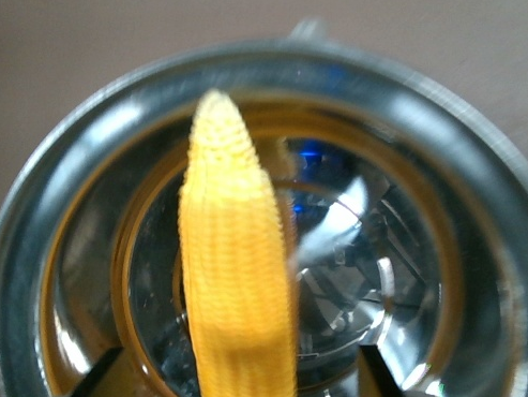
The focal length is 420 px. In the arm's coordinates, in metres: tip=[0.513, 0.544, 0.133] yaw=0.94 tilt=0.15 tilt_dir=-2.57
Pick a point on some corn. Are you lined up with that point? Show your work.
Corn: pixel (238, 298)
Spot straight below the gripper: (248, 346)
Offset right in the image ≈ -0.003 m
Offset up in the image ≈ 0.021 m
Image right, in the arm's axes = (cos(yaw), sin(yaw)) = (cos(0.94), sin(0.94)) = (0.590, 0.808)
Image up, in the arm's axes = (-sin(yaw), cos(yaw)) = (-0.808, 0.590)
Move = offset right × image right + offset up × image up = -0.003 × (0.590, 0.808) + 0.021 × (-0.808, 0.590) = (-0.019, 0.010) m
Target = tip + move = (0.513, 0.544) + (-0.019, 0.010) = (0.494, 0.554) m
Length of the move = √((-0.019)² + 0.010²) = 0.021 m
Lined up (within 0.02 m)? 0.021 ≥ 0.02, so no
